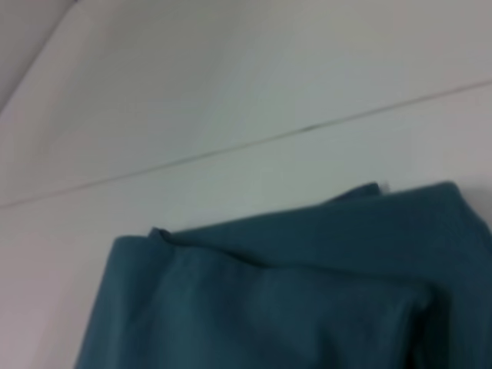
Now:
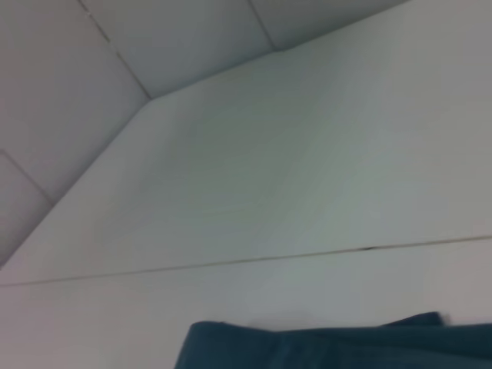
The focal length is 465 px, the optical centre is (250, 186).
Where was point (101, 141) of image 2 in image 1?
[26, 54]
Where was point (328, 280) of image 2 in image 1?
[268, 167]
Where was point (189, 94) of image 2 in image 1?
out of view
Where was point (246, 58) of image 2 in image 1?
out of view
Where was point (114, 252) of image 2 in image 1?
[53, 169]
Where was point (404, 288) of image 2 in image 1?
[343, 163]
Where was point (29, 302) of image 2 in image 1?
out of view
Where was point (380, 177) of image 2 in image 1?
[318, 53]
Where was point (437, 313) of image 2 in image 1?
[375, 183]
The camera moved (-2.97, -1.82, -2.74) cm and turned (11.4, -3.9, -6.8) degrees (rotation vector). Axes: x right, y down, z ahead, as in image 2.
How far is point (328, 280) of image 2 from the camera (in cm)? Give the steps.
In image 1: (268, 167)
Lens distortion: small
With the camera's turn undone = (268, 167) rotated by (-11.4, 3.9, 6.8) degrees = (297, 264)
Shift in x = 297 - 328 = -31 px
Pixels from centre = 297 - 250 = 47 px
Depth = (focal length * move right - pixels from centre * move ahead) / shift = (465 * (-2.97) - 47 * (-2.74)) / (-31) = (-1381.05 - (-128.78)) / (-31) = -1252.27 / (-31) = 40.4 cm
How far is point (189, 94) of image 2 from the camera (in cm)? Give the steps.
In image 1: out of view, so can't triangulate
Depth by eye: about 107.4 cm
